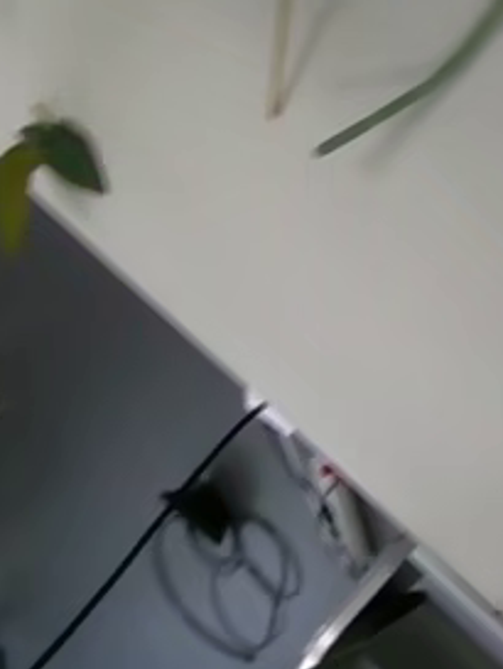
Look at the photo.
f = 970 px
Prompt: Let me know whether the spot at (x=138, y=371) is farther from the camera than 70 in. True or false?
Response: True

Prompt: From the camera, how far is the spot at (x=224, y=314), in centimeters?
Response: Depth: 56.6 cm.

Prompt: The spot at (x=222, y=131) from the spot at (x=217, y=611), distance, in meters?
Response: My estimate is 1.872 m.

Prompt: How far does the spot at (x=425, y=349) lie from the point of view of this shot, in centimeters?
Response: 44.8 cm, roughly.

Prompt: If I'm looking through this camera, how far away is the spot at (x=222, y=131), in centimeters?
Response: Depth: 50.2 cm.

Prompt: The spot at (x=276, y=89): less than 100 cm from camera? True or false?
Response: True

